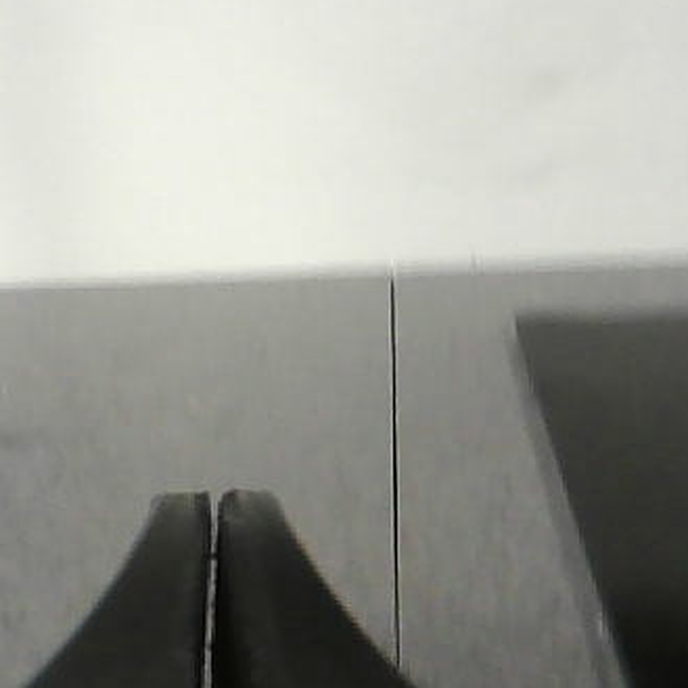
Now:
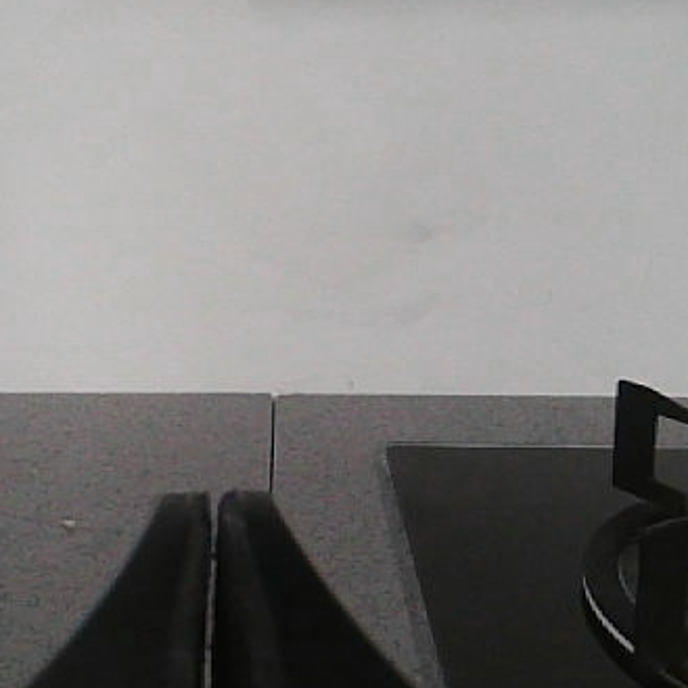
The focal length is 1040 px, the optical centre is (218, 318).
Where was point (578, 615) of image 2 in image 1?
out of view
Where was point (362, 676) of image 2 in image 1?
on the gripper
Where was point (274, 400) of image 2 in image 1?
[394, 277]
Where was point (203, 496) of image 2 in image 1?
on the gripper
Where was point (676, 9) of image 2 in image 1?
out of view
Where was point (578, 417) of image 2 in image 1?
out of view
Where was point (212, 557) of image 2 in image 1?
on the gripper
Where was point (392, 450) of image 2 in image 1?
[520, 324]
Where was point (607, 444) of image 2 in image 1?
out of view
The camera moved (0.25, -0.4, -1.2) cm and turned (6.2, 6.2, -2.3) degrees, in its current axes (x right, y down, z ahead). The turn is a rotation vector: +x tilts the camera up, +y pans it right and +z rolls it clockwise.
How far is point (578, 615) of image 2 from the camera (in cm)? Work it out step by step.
In image 1: out of view, so can't triangulate
Depth: about 39.6 cm
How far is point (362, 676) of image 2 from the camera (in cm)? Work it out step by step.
In image 1: it moves with the camera, so can't triangulate
Depth: about 8.0 cm
